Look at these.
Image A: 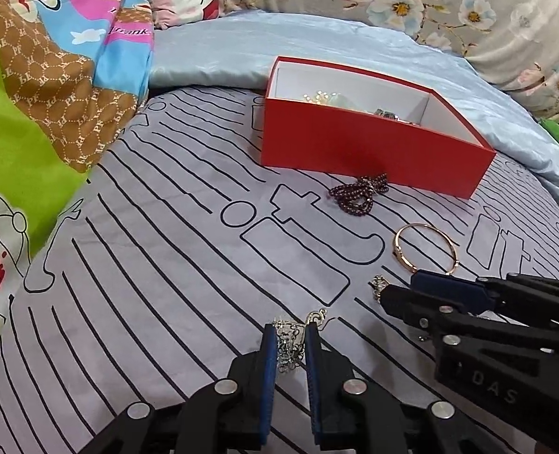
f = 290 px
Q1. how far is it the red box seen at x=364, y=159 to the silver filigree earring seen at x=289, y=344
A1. 0.185 meters

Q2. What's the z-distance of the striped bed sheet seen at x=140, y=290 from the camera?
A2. Roughly 0.157 meters.

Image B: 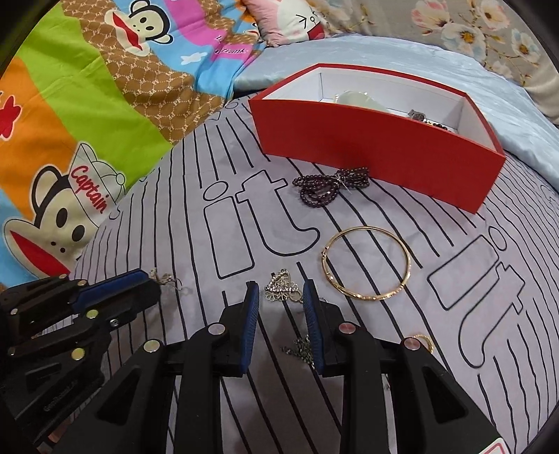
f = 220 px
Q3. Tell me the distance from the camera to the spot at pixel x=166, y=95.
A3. I'd estimate 0.315 meters.

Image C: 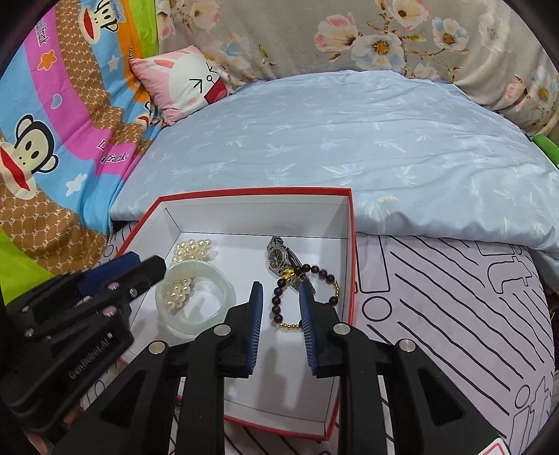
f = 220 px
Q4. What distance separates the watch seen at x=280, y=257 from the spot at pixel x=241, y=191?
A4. It's about 0.077 meters.

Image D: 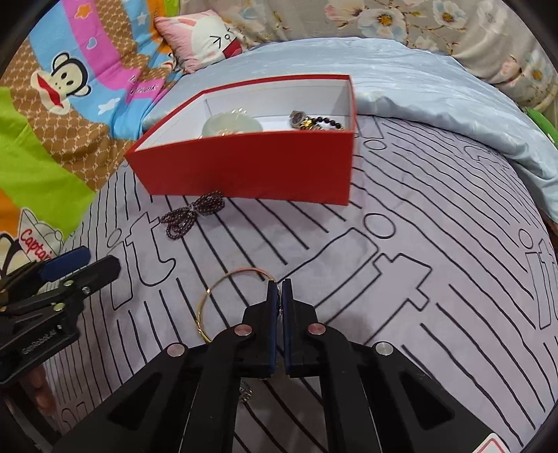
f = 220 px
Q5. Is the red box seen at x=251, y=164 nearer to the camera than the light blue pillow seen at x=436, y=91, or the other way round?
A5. The red box, by the look of it.

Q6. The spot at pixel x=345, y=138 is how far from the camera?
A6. Depth: 0.119 meters.

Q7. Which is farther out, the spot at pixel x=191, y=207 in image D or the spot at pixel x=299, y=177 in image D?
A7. The spot at pixel x=191, y=207 in image D, by depth.

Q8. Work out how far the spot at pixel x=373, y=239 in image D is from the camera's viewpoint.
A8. Looks like 0.145 meters.

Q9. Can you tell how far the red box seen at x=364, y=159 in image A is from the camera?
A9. 0.246 meters.

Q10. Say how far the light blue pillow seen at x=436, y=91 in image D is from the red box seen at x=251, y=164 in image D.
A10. roughly 0.389 meters

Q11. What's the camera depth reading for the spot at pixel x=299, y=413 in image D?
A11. Depth: 0.090 meters.

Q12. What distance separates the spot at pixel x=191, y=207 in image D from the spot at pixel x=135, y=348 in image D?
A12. Roughly 0.133 meters in a straight line.

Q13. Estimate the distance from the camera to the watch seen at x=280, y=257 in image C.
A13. It's about 0.205 meters away.

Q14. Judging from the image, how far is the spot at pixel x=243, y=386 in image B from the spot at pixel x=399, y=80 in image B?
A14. That's roughly 0.374 meters.

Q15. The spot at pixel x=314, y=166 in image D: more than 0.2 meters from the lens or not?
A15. Nope.

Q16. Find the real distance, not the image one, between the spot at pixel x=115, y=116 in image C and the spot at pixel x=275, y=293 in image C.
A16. Around 0.684 meters, point to point.

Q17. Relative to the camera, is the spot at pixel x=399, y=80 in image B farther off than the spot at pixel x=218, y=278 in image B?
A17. Yep.

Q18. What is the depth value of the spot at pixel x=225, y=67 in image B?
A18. Around 0.369 meters.

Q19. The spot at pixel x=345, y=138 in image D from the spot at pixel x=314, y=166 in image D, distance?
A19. Roughly 0.032 meters.

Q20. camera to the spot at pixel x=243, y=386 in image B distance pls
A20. Approximately 0.104 meters.

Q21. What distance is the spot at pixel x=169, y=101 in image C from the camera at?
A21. The spot at pixel x=169, y=101 in image C sits about 0.599 meters away.

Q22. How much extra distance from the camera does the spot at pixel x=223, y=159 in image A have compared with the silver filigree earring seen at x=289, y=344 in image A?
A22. Just about 0.138 meters.

